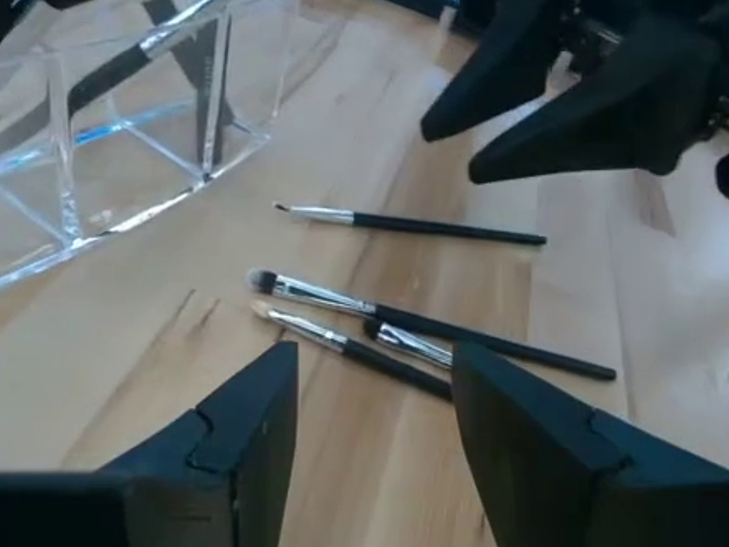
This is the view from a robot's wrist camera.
Operator: right of the claw: the silver ferrule at (x=291, y=288)? (yes/no)
Robot: no
Operator: Would the tool's pointing direction hit within 0.033 m of the brush handle at (x=424, y=326)? (yes/no)
Robot: no
Operator: Still short of the silver ferrule at (x=291, y=288) after the jaws advance 0.042 m straight ahead? (yes/no)
Robot: yes
Operator: how far till the fingertips are even with the brush handle at (x=424, y=326)
Robot: approximately 0.096 m
